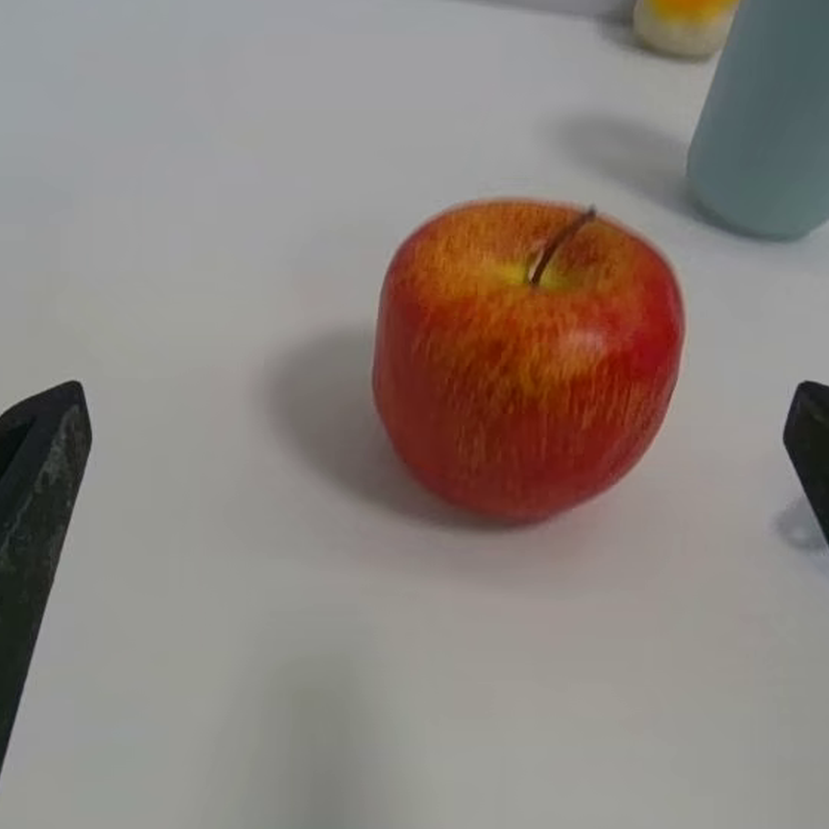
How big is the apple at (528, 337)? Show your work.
True size: about 8.3 cm
Edges: (502, 520), (549, 202)
Apparent size = sqrt((549 - 502)^2 + (520 - 202)^2) = 321 px
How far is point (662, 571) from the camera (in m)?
0.25
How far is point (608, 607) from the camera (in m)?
0.24
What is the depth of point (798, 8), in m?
0.34
